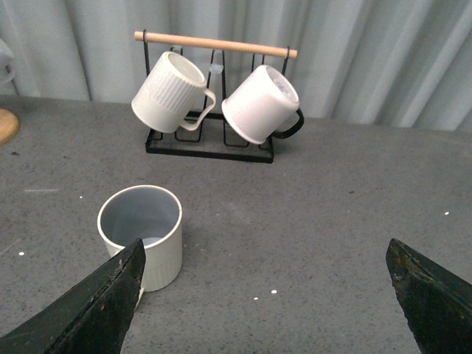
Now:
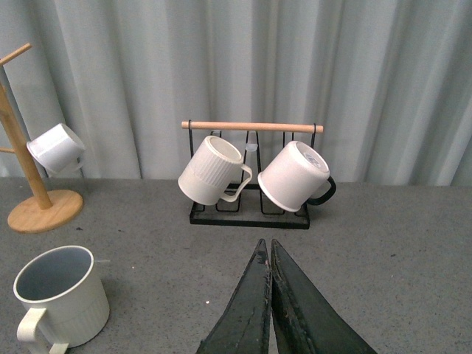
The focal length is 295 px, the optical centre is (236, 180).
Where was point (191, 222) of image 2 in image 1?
[147, 151]
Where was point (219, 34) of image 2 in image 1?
out of view
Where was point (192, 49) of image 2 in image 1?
out of view
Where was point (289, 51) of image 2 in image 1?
out of view
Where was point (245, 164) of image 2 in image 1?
[208, 88]
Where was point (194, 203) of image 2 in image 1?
[151, 131]
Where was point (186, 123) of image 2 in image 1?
[140, 34]
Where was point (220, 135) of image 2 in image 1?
[181, 52]
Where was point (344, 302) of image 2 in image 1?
[301, 235]
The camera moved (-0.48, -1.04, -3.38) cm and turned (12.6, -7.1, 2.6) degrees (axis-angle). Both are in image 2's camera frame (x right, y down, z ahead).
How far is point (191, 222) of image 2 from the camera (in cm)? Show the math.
Match in image 1: (147, 151)
Lens distortion: small
With the camera's turn undone = (147, 151) rotated by (-12.6, 7.1, -2.6) degrees = (186, 219)
Disparity in x = 186 − 191 = -5 px, too small to triangulate
Depth ≈ 55.7 cm
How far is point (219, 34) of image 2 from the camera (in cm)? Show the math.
Match in image 1: out of view, so can't triangulate
Depth ≈ 55.5 cm
